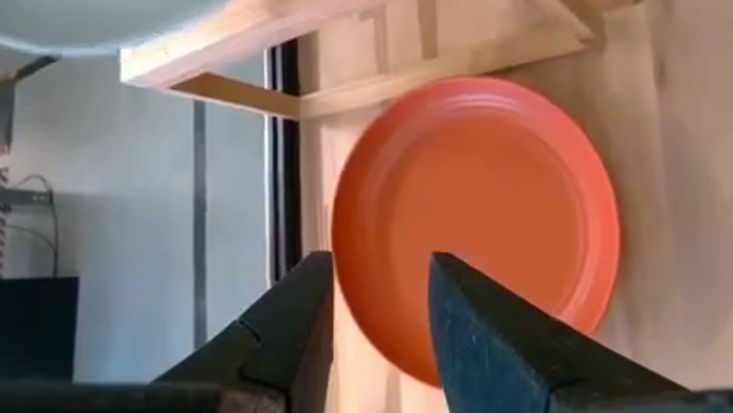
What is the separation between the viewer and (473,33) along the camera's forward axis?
0.382m

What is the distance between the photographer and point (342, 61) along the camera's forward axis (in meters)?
0.455

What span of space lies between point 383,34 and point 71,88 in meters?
2.770

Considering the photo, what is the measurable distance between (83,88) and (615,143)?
9.250ft

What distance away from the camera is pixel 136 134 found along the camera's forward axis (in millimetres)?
2278

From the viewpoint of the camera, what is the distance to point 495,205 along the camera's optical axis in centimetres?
35.8

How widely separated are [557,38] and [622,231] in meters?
0.127

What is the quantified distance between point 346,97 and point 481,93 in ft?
0.434

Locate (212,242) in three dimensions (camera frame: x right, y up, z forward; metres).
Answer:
(-0.545, -0.128, 1.915)

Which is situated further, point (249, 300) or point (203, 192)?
point (203, 192)

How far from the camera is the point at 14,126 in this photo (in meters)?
3.142

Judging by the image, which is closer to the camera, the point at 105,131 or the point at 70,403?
the point at 70,403

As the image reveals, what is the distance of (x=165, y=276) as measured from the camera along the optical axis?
82.14 inches

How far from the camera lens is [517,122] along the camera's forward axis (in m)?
0.347

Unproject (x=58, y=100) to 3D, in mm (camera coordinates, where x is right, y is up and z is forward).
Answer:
(-1635, 560, 2787)

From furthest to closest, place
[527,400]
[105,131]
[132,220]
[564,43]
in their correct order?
[105,131] > [132,220] > [564,43] > [527,400]

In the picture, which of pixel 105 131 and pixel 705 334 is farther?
pixel 105 131

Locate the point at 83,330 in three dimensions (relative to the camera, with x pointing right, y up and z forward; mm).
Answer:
(-1302, -573, 2469)

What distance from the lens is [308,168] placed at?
472 mm

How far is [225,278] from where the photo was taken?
1860 mm

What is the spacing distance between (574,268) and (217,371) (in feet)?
0.973

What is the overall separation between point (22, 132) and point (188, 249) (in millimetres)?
1796

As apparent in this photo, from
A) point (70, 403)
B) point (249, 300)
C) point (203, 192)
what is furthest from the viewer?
point (203, 192)
